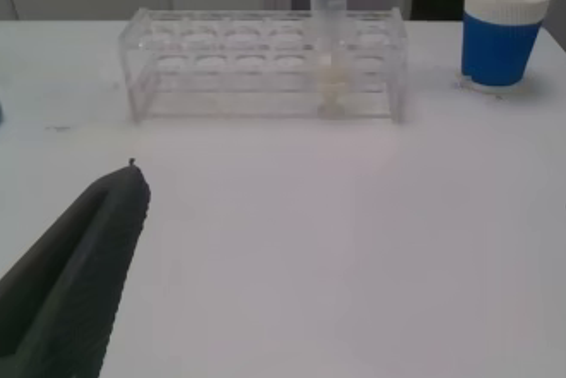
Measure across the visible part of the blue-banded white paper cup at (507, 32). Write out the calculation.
Real size ≈ 6.5 cm
Edge pixels: (464, 31), (538, 33)
Size in pixels = √((538 - 464)² + (33 - 31)²) = 74 px
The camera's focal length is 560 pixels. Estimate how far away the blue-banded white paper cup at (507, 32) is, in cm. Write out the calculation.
Distance from the camera = focal length · real size / size in pixels = 560 · 6.5 / 74 = 49.2 cm
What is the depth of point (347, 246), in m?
0.365
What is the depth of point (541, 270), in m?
0.347
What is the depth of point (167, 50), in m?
0.487
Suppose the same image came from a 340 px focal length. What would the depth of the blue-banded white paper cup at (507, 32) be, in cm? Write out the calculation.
Distance from the camera = focal length · real size / size in pixels = 340 · 6.5 / 74 = 29.9 cm
